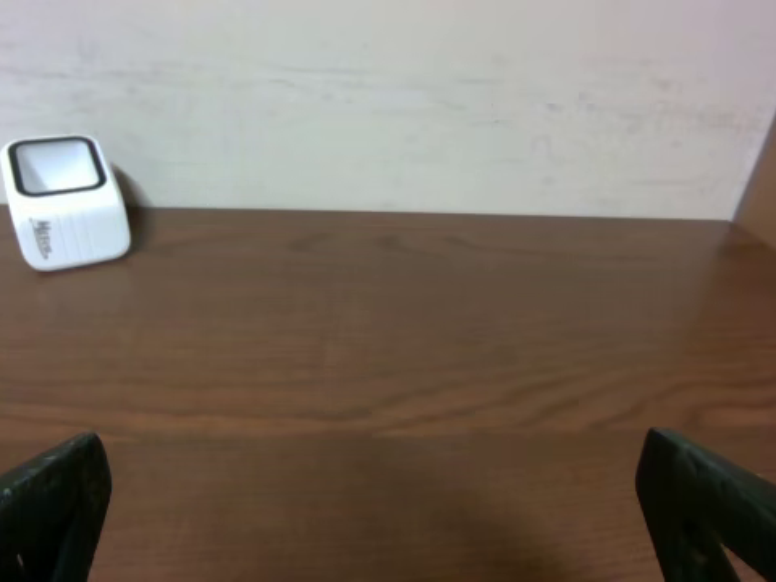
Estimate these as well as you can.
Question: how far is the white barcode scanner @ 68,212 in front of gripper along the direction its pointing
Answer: It's 0.351 m.

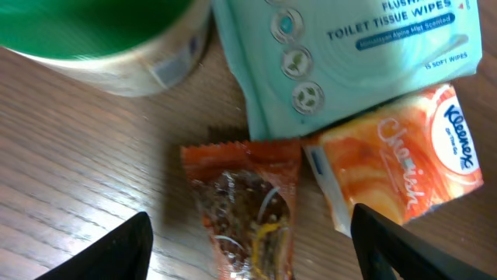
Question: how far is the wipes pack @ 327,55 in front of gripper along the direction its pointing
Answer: It's 0.039 m.

